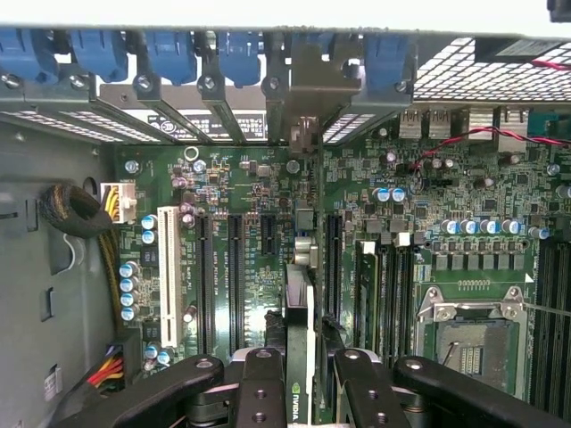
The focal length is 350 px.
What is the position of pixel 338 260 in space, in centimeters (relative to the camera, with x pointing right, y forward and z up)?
(3.4, 22.3, -2.7)

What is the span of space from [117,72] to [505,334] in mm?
266

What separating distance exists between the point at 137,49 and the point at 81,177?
113mm

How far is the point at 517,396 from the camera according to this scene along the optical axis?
23.8 centimetres

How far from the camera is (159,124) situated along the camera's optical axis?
6.16 inches

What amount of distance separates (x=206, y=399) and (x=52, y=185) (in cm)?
12.8

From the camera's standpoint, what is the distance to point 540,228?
0.225 meters

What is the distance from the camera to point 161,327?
8.73 inches

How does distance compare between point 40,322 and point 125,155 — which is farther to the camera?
point 125,155

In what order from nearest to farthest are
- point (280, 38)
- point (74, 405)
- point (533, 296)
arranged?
point (280, 38), point (74, 405), point (533, 296)

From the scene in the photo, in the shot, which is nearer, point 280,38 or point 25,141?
point 280,38

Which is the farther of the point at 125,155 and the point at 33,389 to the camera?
the point at 125,155

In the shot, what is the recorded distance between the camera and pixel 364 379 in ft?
0.295

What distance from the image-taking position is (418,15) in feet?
0.231

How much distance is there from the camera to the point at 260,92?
11.3 cm

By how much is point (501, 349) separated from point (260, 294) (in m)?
0.167

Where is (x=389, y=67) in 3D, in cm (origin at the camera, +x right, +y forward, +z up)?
(3.0, 10.0, 4.3)

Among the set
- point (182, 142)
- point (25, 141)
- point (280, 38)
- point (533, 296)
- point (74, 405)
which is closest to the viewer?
point (280, 38)

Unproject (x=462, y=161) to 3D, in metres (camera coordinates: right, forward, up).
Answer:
(0.114, 0.224, 0.036)

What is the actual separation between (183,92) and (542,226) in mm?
239

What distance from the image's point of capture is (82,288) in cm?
19.2

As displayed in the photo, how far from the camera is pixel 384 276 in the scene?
227 millimetres

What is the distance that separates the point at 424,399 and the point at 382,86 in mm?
91
